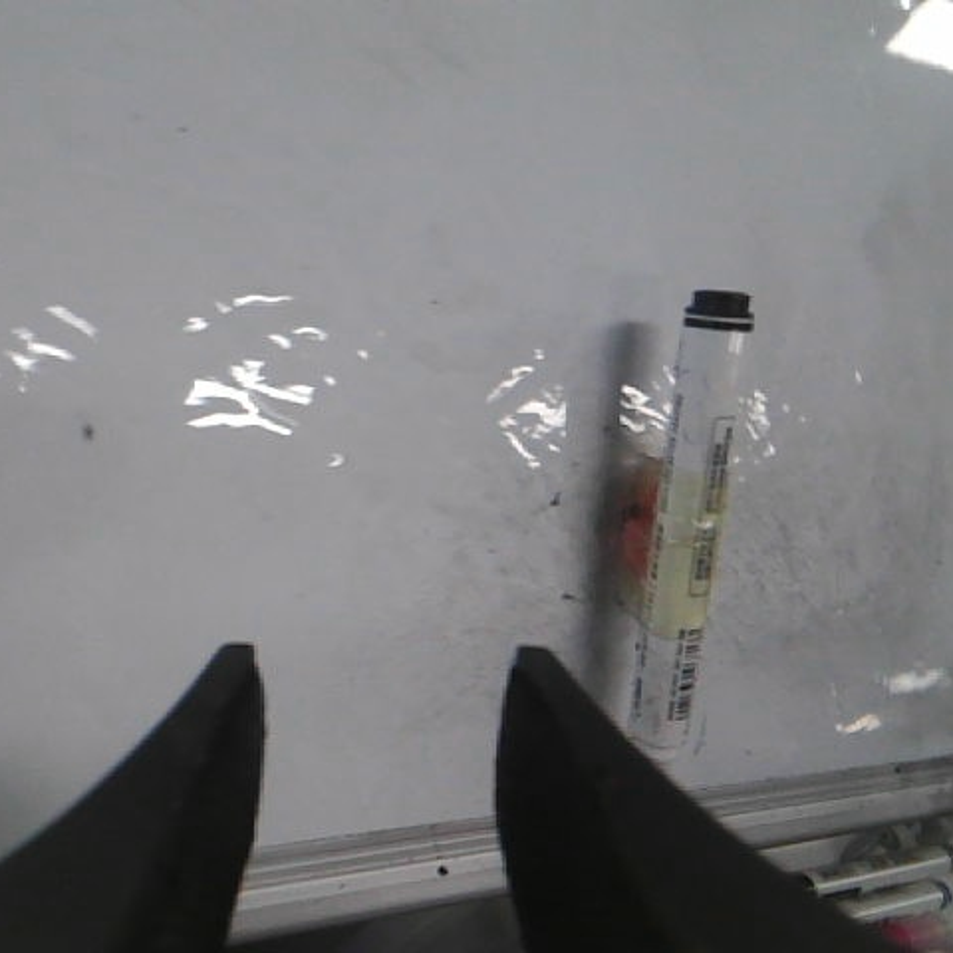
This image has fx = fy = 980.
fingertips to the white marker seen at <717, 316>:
149 mm
